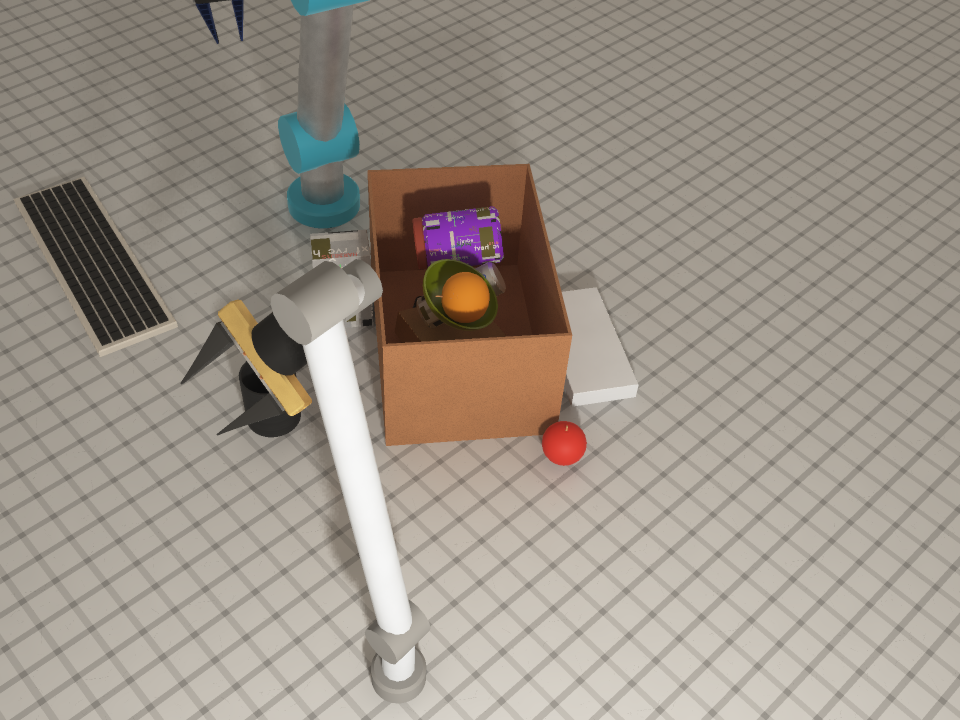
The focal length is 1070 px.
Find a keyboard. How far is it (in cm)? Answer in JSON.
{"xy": [94, 266], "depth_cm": 179.9}
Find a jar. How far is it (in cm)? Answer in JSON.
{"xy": [459, 237], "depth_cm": 160.7}
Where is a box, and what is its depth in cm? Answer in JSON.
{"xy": [595, 353], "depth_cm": 169.9}
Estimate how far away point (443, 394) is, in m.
1.523
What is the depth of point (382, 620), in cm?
121.4
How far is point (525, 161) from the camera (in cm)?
207.3
